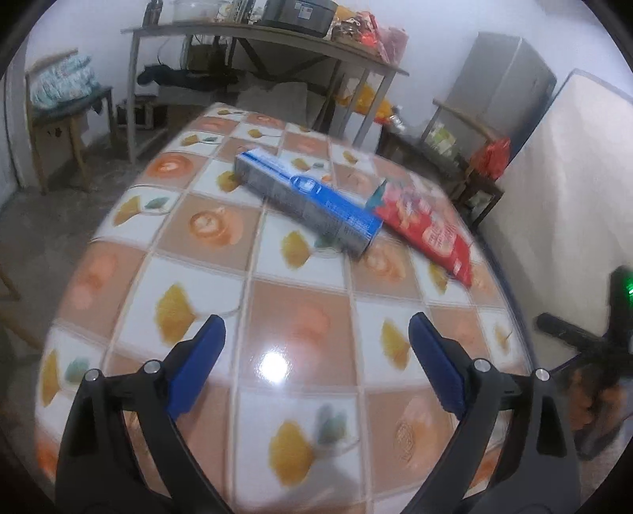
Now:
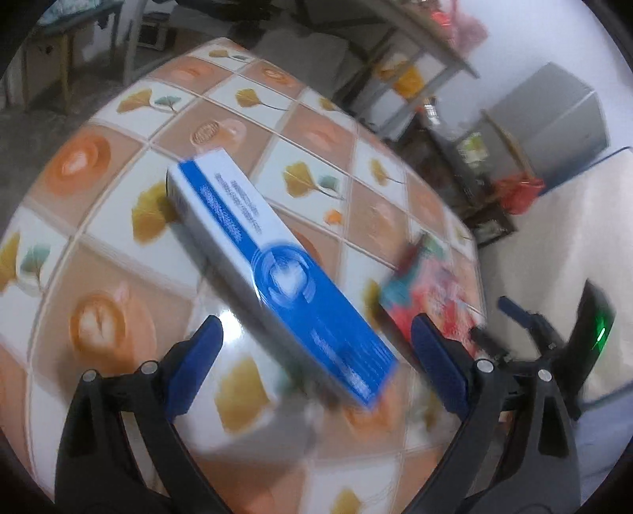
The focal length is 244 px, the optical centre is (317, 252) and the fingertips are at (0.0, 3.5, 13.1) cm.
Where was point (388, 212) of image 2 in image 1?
[361, 175]
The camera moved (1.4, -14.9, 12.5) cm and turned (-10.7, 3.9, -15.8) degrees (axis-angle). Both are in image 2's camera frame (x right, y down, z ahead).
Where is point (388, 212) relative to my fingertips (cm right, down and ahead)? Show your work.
In image 1: (361, 175)
Lens distortion: small
With the camera's turn undone = (361, 175) rotated by (10.7, -3.9, 15.8) degrees = (374, 137)
Disparity in y = 137 - 212 = -75 px
Pixels from centre = 137 - 252 = -115 px
Depth = (focal length · move down - pixels from centre · move ahead) / disparity = (244 · (-14.9) - (-115) · 12.5) / (-75) = (-3635.6 - (-1437.5)) / (-75) = -2198.1 / (-75) = 29.3 cm
Right of the camera ≈ 8.9 cm
Down from the camera ≈ -5.0 cm
From the fingertips = (right, down, depth) - fingertips = (8.9, -5.0, 29.3) - (0.0, 3.5, 13.1) = (8.9, -8.5, 16.2) cm
Between the fingers? no
